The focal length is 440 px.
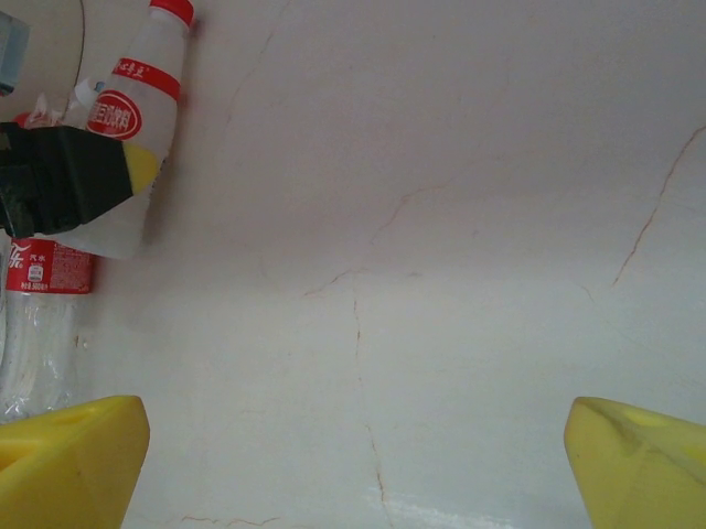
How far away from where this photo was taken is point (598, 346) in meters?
0.169

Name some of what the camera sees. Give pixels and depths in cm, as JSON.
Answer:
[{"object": "held bottle", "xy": [132, 99], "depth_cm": 30.7}]

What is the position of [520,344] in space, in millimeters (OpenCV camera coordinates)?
(73, 34, 186)

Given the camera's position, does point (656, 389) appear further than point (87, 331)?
No

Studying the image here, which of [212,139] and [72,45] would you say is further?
[72,45]

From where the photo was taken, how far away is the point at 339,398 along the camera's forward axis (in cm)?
23.6

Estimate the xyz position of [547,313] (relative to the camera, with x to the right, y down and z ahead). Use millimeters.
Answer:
(82, 20, 181)

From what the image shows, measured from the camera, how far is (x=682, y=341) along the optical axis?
0.506 feet

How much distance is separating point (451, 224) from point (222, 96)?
0.210m

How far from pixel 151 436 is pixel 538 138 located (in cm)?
33.2

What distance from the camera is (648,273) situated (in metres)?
0.162

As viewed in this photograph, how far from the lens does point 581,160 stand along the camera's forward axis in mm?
179

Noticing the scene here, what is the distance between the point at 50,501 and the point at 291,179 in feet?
0.736

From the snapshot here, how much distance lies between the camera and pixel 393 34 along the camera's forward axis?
239 millimetres

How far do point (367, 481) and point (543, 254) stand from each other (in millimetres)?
142

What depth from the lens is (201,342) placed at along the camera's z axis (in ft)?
1.008

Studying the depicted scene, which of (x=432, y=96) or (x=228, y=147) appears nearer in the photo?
(x=432, y=96)

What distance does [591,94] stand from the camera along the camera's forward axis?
0.586 feet
